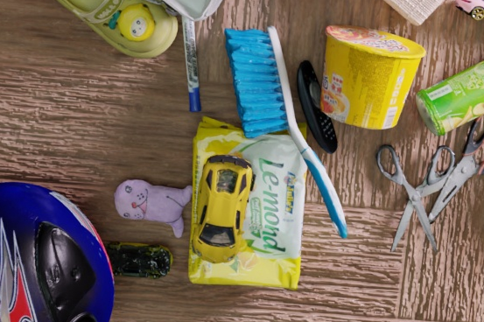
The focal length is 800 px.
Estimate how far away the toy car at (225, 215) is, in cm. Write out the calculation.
Edge pixels: (229, 154), (214, 263)
True size ≈ 14.6 cm
Size in the image = √((229 − 214)² + (263 − 154)²) = 110 px
Depth = focal length × true size / size in the image = 800 × 14.6 / 110 = 106.2 cm
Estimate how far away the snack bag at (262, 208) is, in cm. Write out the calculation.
Edge pixels: (239, 128), (239, 285)
True size ≈ 22.1 cm
Size in the image = 285 − 128 = 157 px
Depth = focal length × true size / size in the image = 800 × 22.1 / 157 = 112.6 cm
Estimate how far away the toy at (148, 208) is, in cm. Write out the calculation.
Edge pixels: (114, 194), (183, 210)
True size ≈ 10.0 cm
Size in the image = √((183 − 114)² + (210 − 194)²) = 71 px
Depth = focal length × true size / size in the image = 800 × 10.0 / 71 = 112.7 cm
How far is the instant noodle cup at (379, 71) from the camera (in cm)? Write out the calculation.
Edge pixels: (324, 55), (424, 55)
True size ≈ 13.4 cm
Size in the image = 424 − 324 = 100 px
Depth = focal length × true size / size in the image = 800 × 13.4 / 100 = 107.2 cm
